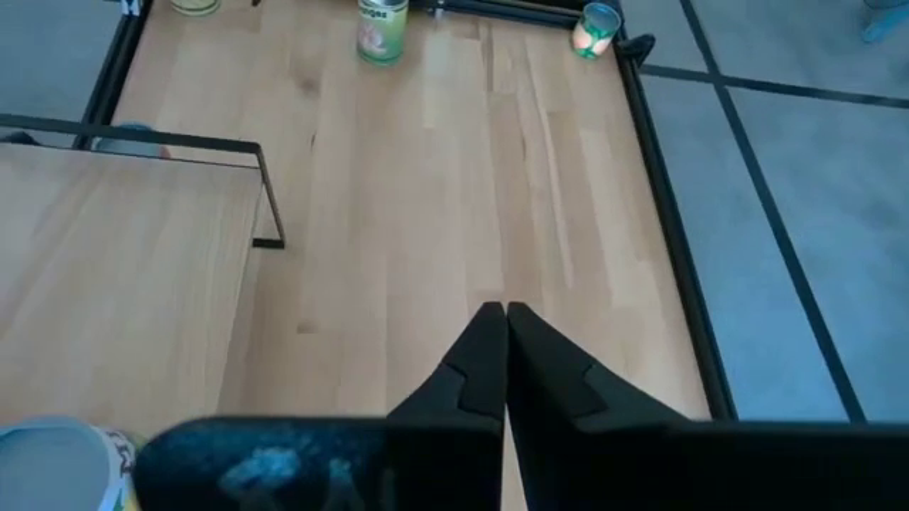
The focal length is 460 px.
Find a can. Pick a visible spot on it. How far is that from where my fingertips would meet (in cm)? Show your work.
Where the fingertips would meet: at (499, 332), depth ≈ 10.9 cm
Can: at (379, 22), depth ≈ 61.2 cm
Forward = object depth − fingertip depth = 61.2 − 10.9 = 50.3 cm
Right of the fingertips ≈ -11.1 cm
Down from the fingertips ≈ -32.8 cm
Total distance = √(forward² + right² + down²) = √(50.3² + (-11.1)² + (-32.8)²) = 61.1 cm
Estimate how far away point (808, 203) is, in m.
1.93
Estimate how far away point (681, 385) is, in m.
0.55
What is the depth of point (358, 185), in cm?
57.8
